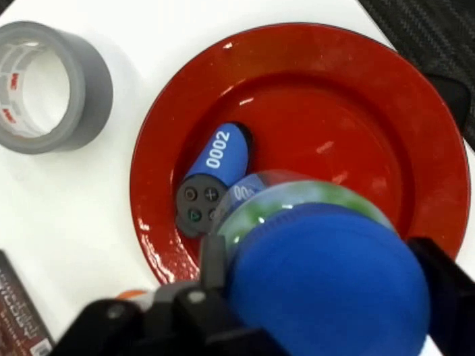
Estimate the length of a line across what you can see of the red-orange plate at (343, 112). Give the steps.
Physical span ≈ 24.5 cm
Opposite edges: (132, 161), (459, 132)
Apparent span = √((459 - 132)² + (161 - 132)²) = 328 px
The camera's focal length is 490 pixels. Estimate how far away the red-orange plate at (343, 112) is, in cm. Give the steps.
Distance from the camera = focal length × physical span / apparent span = 490 × 24.5 / 328 = 36.6 cm
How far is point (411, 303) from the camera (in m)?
0.142
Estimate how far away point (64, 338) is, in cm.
10.4
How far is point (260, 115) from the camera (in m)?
0.391
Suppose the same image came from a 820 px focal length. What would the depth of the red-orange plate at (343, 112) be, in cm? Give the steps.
Distance from the camera = focal length × physical span / apparent span = 820 × 24.5 / 328 = 61.2 cm
